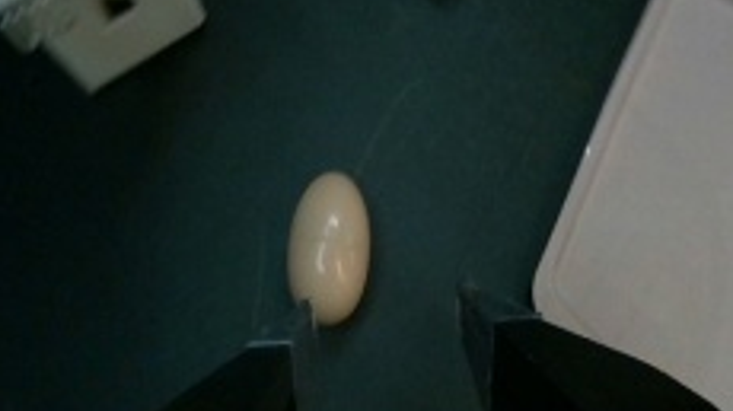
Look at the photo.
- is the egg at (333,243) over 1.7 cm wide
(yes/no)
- Yes
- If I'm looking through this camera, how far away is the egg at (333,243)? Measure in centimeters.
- 24.4 cm
